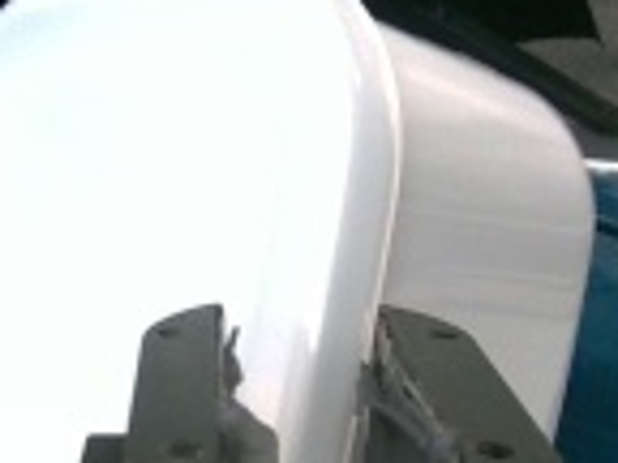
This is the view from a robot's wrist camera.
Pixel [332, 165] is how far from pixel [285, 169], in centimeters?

Straight line: 0.8 cm.

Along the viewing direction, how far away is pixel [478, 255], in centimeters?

14.4 cm, roughly.

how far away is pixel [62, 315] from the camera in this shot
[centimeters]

Close to 17.5 cm.

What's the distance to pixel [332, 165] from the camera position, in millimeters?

Somewhere near 106 mm.

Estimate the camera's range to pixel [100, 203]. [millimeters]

Somewhere near 164 mm.

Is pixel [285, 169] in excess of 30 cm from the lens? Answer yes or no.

No.

